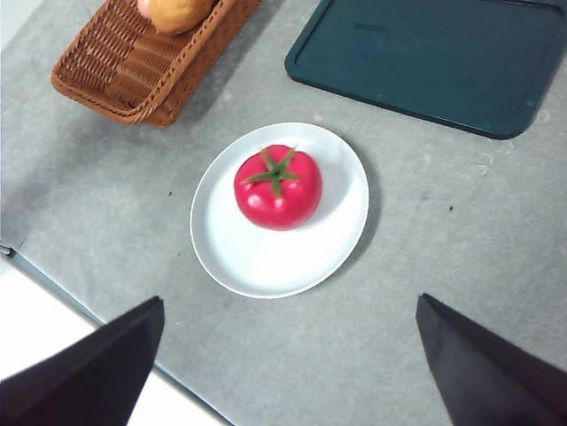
For my lab report, what is the width of the tomato at pixel <278, 184> in millimeters?
Somewhere near 79 mm.
Please work out how wide the pale round plate is. Use millimeters.
About 185 mm across.
Work out which of the wicker basket and the pale round plate is closer to the camera.
the pale round plate
What's the distance from my viewpoint to the tomato at pixel <278, 184> in millimeters?
That's 352 mm.
